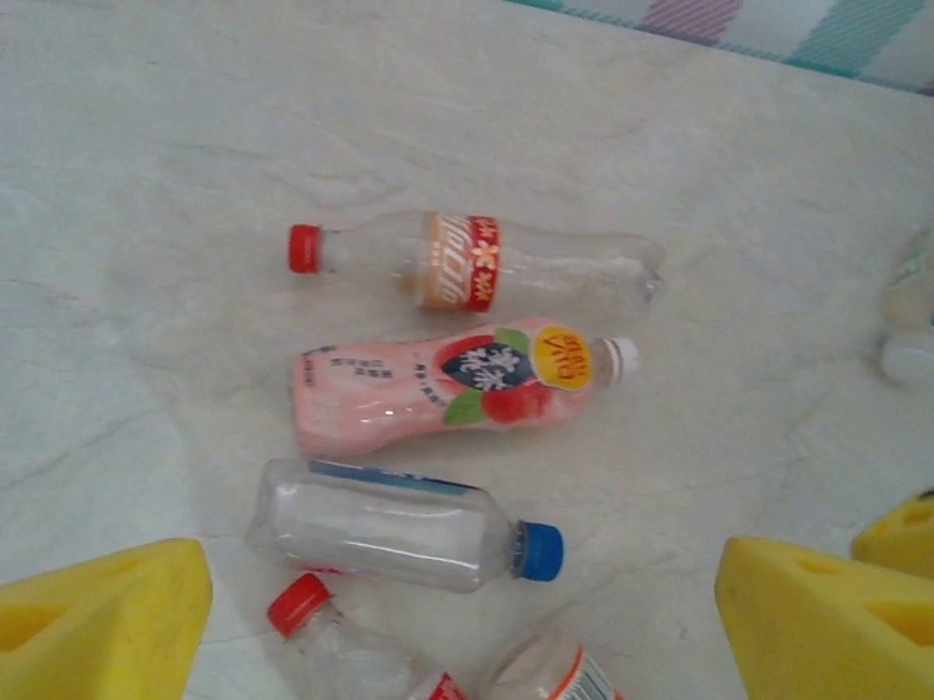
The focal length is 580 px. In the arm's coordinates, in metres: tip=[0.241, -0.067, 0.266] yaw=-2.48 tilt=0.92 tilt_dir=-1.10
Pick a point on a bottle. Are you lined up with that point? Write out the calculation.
Bottle: pixel (336, 518)
Going straight down, the gripper lands at: (354, 607)
Gap right in the picture ≈ -0.015 m
Gap up in the picture ≈ 0.038 m
Picture right, in the arm's axes = (cos(yaw), sin(yaw)) = (cos(-2.48), sin(-2.48)) = (-0.789, -0.614)
Picture up, in the arm's axes = (-sin(yaw), cos(yaw)) = (0.614, -0.789)
Move = gap right · picture right + gap up · picture up = -0.015 · (-0.789, -0.614) + 0.038 · (0.614, -0.789) = (0.035, -0.021) m
Goal = tip + move = (0.241, -0.067) + (0.035, -0.021) = (0.276, -0.088) m
Length of the move = √(0.035² + (-0.021)²) = 0.041 m
Lined up (within 0.02 m)? 0.041 ≥ 0.02, so no
